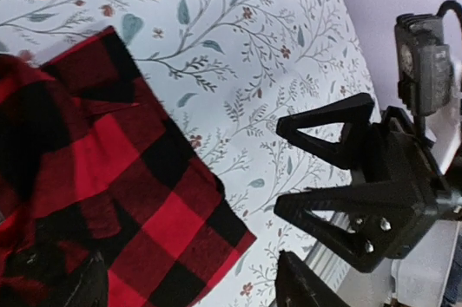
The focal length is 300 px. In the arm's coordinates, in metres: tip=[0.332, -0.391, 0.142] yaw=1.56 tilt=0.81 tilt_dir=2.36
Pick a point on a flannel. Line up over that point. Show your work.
Flannel: pixel (86, 167)
Where the gripper would land: (104, 215)
Gap right in the picture ≈ -0.011 m
Gap up in the picture ≈ 0.029 m
Picture right, in the arm's axes = (cos(yaw), sin(yaw)) = (cos(1.56), sin(1.56)) = (0.011, 1.000)
Picture up, in the arm's axes = (-sin(yaw), cos(yaw)) = (-1.000, 0.011)
Move = gap right * picture right + gap up * picture up = -0.011 * (0.011, 1.000) + 0.029 * (-1.000, 0.011) = (-0.029, -0.011) m
Target = tip + move = (0.332, -0.391) + (-0.029, -0.011) = (0.303, -0.402) m
Distance to move = sqrt((-0.029)^2 + (-0.011)^2) = 0.031 m
Already lined up (within 0.02 m)? 0.031 >= 0.02, so no
